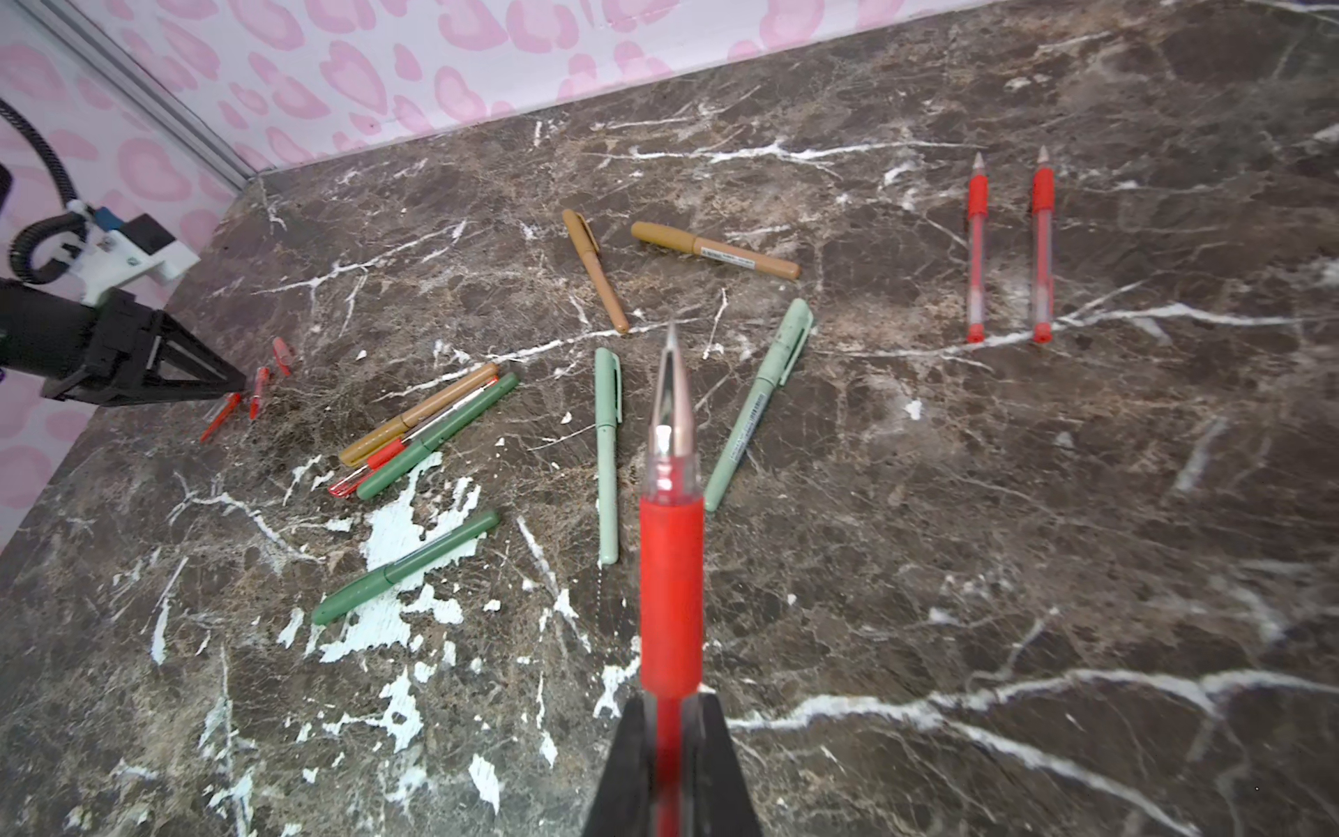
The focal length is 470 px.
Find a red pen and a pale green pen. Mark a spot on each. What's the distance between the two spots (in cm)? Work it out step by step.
Red pen: at (1043, 181), depth ≈ 28.5 cm
Pale green pen: at (607, 361), depth ≈ 32.3 cm
Gap across the image ≈ 28.7 cm
Depth gap = 32.3 - 28.5 = 3.8 cm
Distance = sqrt(gap across the image^2 + depth gap^2) = sqrt(28.7^2 + 3.8^2) = 29.0 cm
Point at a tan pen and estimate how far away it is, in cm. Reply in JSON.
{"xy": [583, 239], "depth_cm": 38.2}
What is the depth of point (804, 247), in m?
0.327
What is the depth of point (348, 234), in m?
0.515
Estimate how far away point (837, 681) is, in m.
0.220
